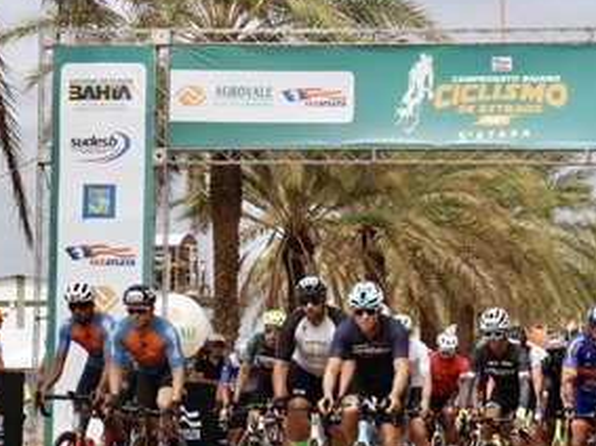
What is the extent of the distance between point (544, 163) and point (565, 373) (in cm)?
938

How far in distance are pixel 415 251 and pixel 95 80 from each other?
18.8 m

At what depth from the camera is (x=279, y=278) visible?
144 feet

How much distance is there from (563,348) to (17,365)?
1275 inches

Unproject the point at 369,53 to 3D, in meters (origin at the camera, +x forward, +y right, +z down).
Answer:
(26.04, 0.93, -2.21)

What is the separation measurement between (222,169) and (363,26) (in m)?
3.90

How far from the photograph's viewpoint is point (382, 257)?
44963mm

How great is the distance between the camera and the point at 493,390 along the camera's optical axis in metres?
18.7

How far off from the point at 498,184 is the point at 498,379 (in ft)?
84.9

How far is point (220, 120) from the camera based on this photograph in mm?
25931

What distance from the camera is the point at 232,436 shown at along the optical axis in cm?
2497

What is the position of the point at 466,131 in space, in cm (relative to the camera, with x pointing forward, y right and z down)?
(2585, 218, -119)

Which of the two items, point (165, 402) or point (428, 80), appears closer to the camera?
point (165, 402)

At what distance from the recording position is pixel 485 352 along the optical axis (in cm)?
1909

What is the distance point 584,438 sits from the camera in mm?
16584

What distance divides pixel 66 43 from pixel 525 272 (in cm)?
2061

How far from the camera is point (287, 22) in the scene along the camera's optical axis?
34.6m

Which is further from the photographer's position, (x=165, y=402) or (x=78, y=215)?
(x=78, y=215)

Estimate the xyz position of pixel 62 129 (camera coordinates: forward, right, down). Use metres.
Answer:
(25.67, -3.06, -1.22)

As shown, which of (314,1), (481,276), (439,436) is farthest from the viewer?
(481,276)

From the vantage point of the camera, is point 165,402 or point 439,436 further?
point 439,436

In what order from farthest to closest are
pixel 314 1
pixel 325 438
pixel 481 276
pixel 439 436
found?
1. pixel 481 276
2. pixel 314 1
3. pixel 439 436
4. pixel 325 438

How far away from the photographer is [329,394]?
47.5 ft
